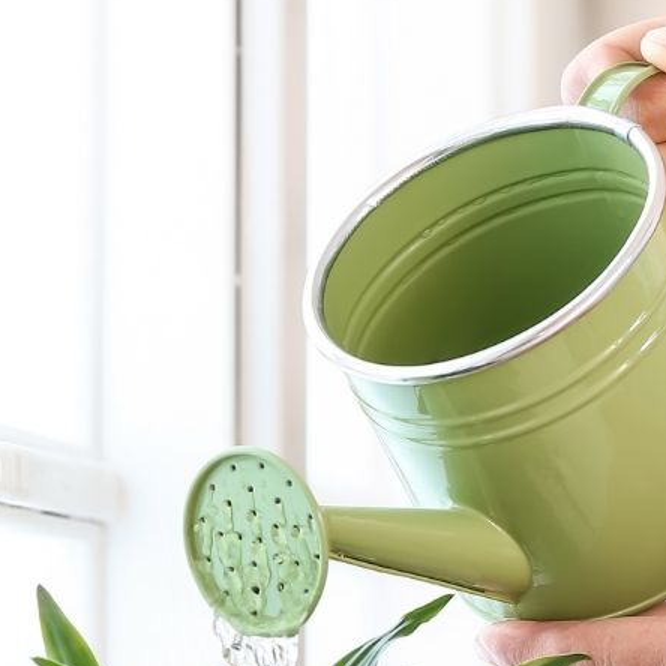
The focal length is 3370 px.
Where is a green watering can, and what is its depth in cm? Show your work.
Location: (506, 389)
Opposite edges: (293, 632), (662, 165)
Span in the image = √((662 − 293)² + (632 − 165)²) = 595 px
Real span ≈ 21.3 cm
Distance from the camera = focal length × real span ÷ span in the image = 3370 × 21.3 ÷ 595 = 120.6 cm
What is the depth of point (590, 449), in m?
1.19
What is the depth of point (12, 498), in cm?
137.3
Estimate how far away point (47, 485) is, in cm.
141.5
